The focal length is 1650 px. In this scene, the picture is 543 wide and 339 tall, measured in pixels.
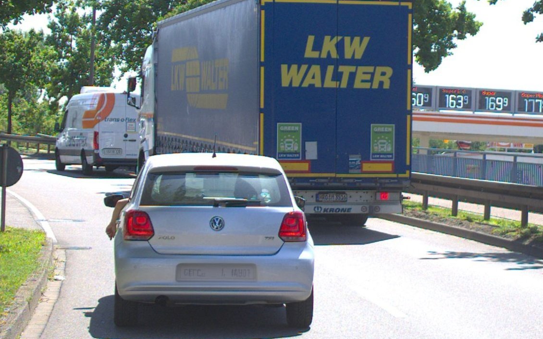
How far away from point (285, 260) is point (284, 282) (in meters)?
0.18

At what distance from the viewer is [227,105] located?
102 ft

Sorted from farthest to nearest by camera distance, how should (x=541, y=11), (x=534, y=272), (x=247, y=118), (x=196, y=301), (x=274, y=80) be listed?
(x=247, y=118) → (x=274, y=80) → (x=541, y=11) → (x=534, y=272) → (x=196, y=301)

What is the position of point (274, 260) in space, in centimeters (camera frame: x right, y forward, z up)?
(2, 1307, -71)

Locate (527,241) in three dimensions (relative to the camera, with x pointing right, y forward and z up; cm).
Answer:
(369, 2368, -103)

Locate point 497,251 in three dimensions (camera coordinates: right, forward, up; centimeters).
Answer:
(317, 2310, -115)

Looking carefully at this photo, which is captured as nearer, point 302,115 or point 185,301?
point 185,301

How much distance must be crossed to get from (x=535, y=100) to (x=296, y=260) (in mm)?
56818

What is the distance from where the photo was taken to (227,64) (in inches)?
1226

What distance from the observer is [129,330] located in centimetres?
1348

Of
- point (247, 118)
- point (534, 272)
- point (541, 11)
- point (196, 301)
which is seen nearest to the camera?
point (196, 301)

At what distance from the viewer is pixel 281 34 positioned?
2619 centimetres

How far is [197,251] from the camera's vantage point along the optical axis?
42.7 feet

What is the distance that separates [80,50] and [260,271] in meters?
60.6

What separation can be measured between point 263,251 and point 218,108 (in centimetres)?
1921

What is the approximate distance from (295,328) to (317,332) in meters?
0.37

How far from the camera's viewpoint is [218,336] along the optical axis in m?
13.3

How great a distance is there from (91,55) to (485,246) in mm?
48386

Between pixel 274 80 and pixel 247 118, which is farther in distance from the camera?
pixel 247 118

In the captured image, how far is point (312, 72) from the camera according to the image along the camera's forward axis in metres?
26.2

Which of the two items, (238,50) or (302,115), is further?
(238,50)

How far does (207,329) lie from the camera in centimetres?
1362

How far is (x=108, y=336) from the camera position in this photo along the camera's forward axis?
13.1m
